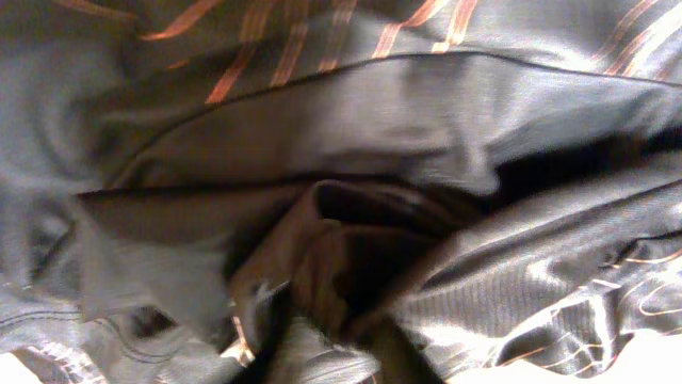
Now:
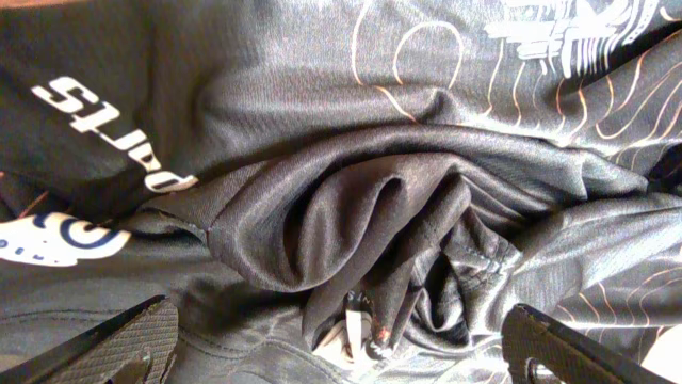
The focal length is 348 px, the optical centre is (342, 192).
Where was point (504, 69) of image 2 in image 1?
out of view
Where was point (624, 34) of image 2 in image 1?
out of view
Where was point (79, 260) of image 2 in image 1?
out of view
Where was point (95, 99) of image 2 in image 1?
out of view
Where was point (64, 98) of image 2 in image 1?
out of view
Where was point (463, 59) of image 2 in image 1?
out of view
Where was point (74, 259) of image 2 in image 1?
out of view
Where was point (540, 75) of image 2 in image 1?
out of view
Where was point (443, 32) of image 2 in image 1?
out of view
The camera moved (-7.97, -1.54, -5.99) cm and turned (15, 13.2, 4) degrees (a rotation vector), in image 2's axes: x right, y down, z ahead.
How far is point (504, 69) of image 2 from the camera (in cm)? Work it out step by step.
Match in image 1: out of view, so can't triangulate
Depth by eye ≈ 12.1 cm
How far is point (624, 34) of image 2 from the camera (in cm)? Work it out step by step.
Match in image 1: out of view, so can't triangulate
Depth by eye ≈ 12.7 cm
